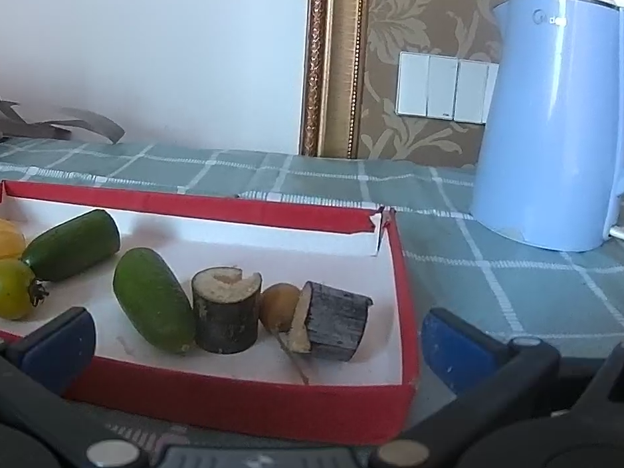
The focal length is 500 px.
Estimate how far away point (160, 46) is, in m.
0.794
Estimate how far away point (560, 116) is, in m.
0.372
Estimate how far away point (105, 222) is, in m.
0.320
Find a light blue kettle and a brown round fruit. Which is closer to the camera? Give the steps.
Light blue kettle: pixel (555, 173), depth: about 37.9 cm
Brown round fruit: pixel (278, 302), depth: about 25.4 cm
Comparison: 25.4 < 37.9
Answer: brown round fruit
